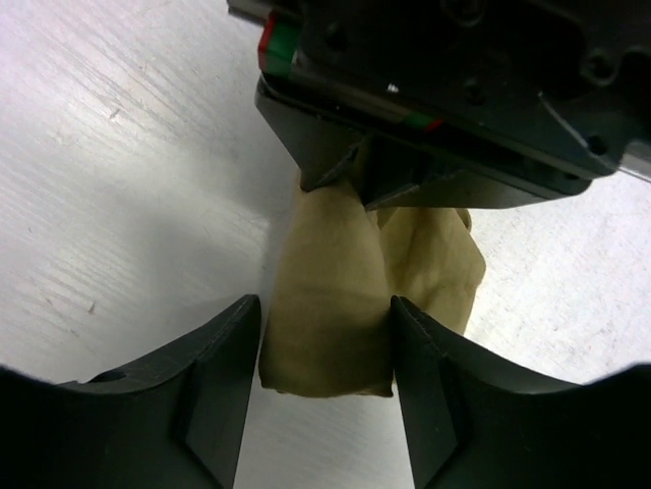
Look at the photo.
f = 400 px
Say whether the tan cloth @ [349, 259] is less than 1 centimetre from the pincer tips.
No
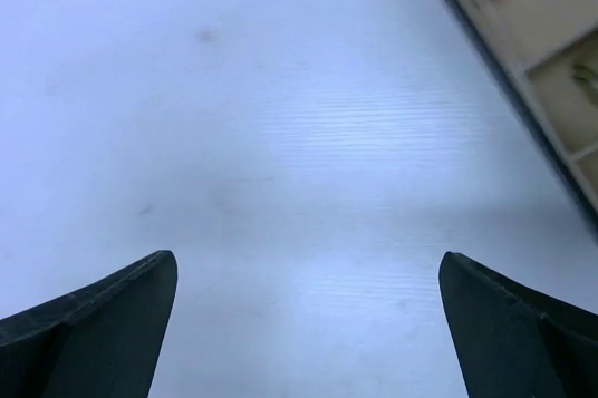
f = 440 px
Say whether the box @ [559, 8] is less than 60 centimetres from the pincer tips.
Yes
